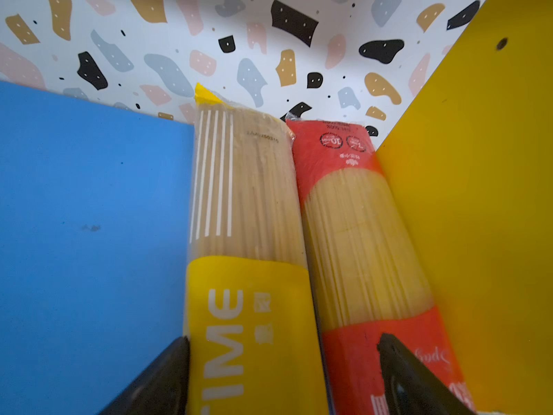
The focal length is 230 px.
### To push the yellow pasta pack at x=247, y=287 toward the red pasta pack at x=362, y=233, should I put my hand on the left or right side of the yellow pasta pack at x=247, y=287, as seen from the camera?
left

### Which would survive longer if the image were gradually cropped from the left: the yellow pasta pack at x=247, y=287 or the red pasta pack at x=362, y=233?
the red pasta pack

